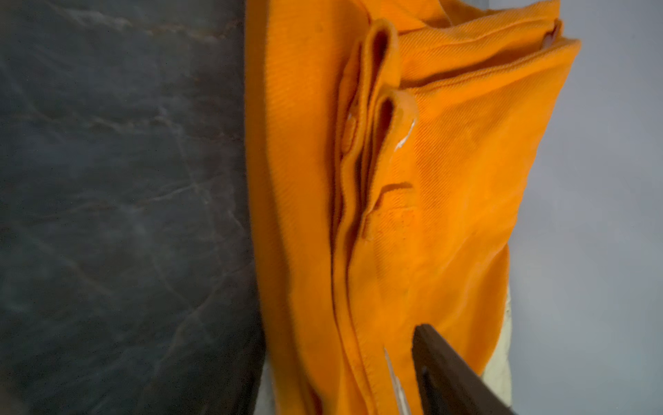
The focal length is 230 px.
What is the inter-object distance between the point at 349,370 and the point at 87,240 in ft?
0.329

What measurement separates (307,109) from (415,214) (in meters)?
0.078

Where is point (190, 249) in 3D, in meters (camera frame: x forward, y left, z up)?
(0.084, 0.051, -0.015)

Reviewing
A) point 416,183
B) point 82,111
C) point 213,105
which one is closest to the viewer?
point 82,111

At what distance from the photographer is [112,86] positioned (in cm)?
6.8

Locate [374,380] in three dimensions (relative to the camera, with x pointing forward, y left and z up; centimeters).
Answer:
(10.5, -1.9, -7.5)

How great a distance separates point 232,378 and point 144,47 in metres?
0.099

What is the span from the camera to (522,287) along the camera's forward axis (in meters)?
0.394

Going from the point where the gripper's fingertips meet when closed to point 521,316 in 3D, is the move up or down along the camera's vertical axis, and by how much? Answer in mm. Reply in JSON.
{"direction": "down", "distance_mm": 132}

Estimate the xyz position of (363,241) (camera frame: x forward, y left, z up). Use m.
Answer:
(0.101, -0.014, -0.015)

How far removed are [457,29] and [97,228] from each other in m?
0.174

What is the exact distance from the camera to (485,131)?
0.141m

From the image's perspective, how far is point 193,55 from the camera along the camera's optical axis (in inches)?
3.25

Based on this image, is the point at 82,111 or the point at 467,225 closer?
the point at 82,111

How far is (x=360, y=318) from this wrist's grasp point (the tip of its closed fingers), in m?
0.014

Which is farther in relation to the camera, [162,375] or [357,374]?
[357,374]

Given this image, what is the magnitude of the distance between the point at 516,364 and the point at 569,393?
0.070 meters

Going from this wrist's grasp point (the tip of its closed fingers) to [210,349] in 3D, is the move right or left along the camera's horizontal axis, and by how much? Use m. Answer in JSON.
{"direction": "left", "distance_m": 0.047}

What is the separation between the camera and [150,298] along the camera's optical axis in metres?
0.076

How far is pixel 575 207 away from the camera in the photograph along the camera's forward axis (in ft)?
1.072

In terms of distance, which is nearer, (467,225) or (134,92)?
(134,92)

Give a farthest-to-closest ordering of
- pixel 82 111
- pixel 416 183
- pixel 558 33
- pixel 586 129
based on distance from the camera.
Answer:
pixel 586 129 > pixel 558 33 > pixel 416 183 > pixel 82 111

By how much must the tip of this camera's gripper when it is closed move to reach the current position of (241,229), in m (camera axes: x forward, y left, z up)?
(0.001, 0.038, 0.041)

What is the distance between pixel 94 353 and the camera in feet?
0.220

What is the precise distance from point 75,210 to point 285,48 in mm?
75

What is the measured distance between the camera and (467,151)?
137 millimetres

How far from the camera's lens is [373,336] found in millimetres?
107
